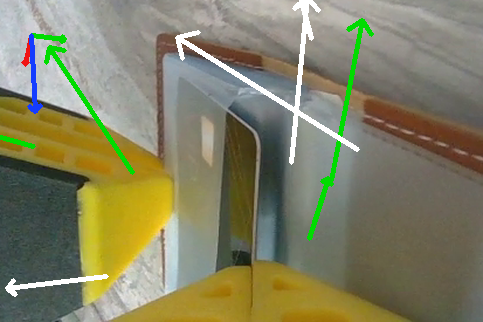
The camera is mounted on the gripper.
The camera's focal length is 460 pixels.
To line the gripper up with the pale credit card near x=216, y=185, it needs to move 9 millimetres left.
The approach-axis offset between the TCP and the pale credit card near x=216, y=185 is 37 millimetres.
